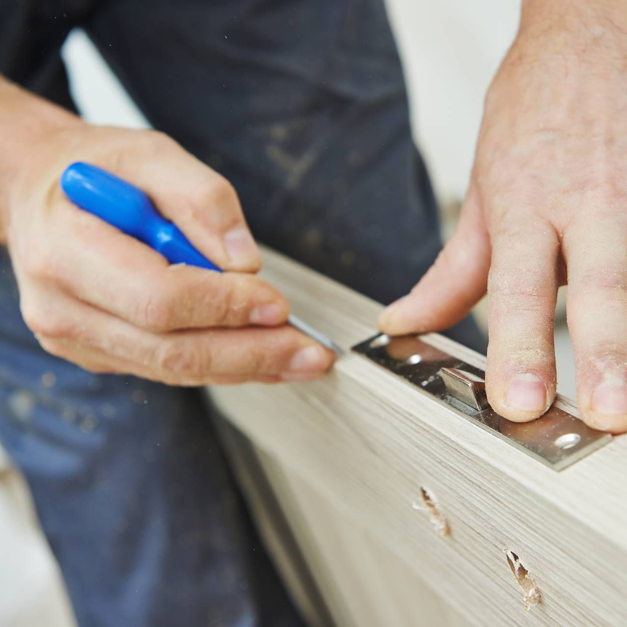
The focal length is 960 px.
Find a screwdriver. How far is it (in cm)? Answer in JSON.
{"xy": [144, 224], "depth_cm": 33.9}
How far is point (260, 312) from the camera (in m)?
0.340
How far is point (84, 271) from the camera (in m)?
0.331
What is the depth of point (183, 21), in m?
0.495
